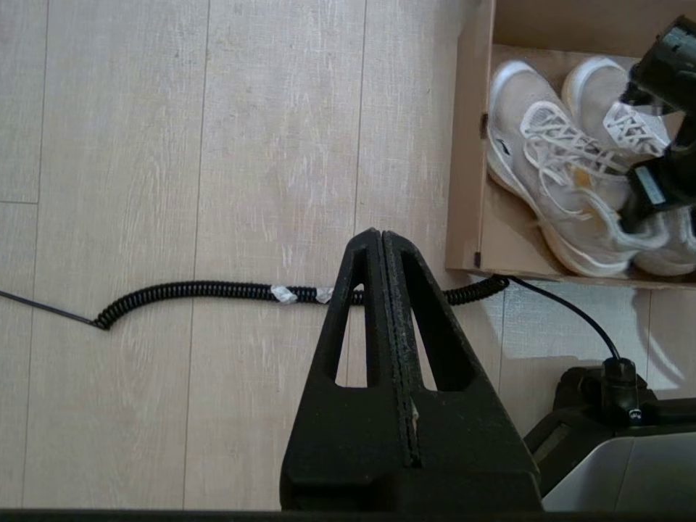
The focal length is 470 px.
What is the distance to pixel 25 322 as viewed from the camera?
60.8cm

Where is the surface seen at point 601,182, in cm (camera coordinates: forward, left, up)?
(53.5, -28.3, 8.8)

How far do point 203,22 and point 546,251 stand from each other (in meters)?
0.558

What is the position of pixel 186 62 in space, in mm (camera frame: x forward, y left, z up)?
(630, 217, 266)

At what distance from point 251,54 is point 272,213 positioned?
21.8 cm

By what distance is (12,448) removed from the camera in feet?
1.983

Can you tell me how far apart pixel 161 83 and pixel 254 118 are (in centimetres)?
13.2

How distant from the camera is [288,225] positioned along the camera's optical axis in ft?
2.088

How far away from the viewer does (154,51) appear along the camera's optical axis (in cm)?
62.7

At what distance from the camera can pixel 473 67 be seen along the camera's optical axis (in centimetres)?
59.1

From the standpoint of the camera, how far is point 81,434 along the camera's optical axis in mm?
609

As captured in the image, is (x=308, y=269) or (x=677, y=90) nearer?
(x=677, y=90)

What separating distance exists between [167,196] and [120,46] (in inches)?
8.25

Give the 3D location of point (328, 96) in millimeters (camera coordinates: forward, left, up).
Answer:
(645, 27, 223)

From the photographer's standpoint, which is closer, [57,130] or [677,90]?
[677,90]

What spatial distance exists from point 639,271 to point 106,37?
0.763m

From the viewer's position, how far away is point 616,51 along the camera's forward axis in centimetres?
64.2

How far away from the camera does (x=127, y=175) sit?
62.1 cm

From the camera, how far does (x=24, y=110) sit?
61.1 cm

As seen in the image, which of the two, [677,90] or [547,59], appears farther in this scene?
[547,59]

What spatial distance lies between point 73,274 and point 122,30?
1.084 feet
